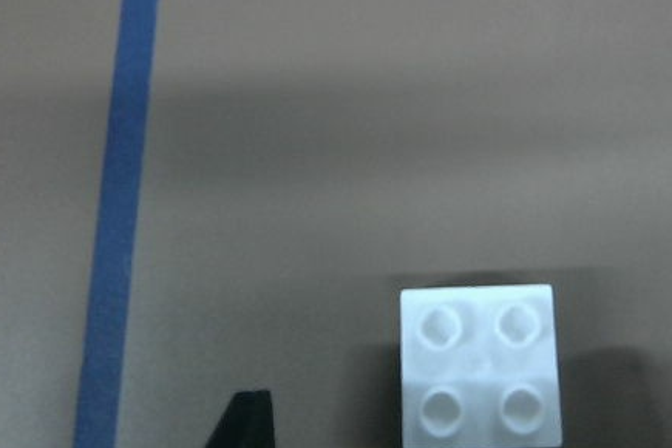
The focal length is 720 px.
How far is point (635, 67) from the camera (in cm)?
18.1
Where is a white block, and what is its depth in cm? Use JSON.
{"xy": [478, 345], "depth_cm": 14.9}
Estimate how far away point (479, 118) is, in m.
0.180
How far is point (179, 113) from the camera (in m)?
0.183
